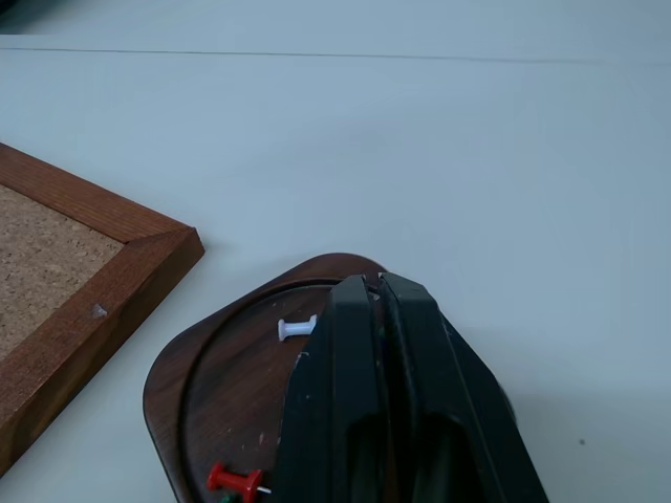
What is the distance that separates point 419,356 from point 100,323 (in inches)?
4.54

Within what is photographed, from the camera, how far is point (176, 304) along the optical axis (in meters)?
0.15

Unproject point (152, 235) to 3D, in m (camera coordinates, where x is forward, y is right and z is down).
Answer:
(0.162, -0.070, -0.007)

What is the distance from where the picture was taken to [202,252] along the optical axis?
0.17m

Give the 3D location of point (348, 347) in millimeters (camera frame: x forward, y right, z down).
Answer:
(68, 3, 15)

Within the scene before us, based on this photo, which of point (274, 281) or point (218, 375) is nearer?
point (218, 375)

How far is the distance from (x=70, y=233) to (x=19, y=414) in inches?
2.93

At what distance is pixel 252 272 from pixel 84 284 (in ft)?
0.20

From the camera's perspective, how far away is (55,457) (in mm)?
120

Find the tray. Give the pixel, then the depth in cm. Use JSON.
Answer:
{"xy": [172, 377], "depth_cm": 12.5}

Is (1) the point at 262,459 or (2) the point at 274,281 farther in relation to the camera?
(2) the point at 274,281

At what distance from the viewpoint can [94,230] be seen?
0.17 m

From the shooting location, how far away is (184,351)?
130mm

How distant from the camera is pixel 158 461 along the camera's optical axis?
0.12 m

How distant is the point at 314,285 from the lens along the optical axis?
0.480 ft

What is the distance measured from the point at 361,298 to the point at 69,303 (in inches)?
4.56

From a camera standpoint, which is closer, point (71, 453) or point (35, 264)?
point (71, 453)

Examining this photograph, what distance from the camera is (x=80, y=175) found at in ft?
0.65
